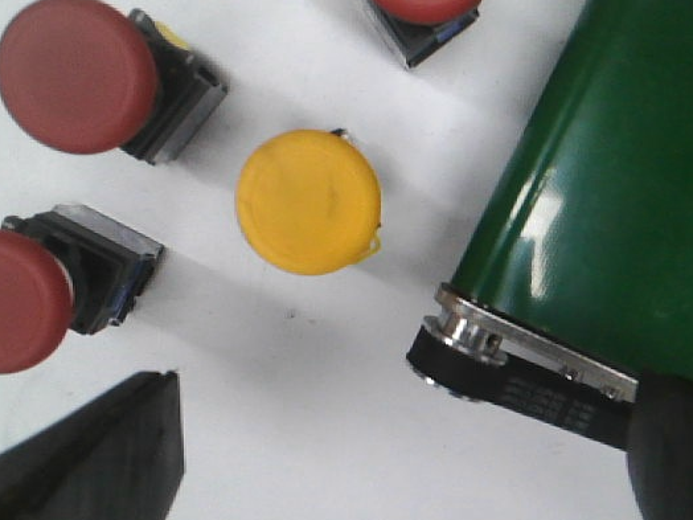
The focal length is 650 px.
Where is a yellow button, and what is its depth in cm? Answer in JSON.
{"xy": [308, 191], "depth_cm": 17.1}
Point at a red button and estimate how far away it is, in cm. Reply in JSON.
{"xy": [76, 72], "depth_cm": 16.1}
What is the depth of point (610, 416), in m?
0.202
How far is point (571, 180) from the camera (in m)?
0.179
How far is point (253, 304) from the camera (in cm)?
24.9
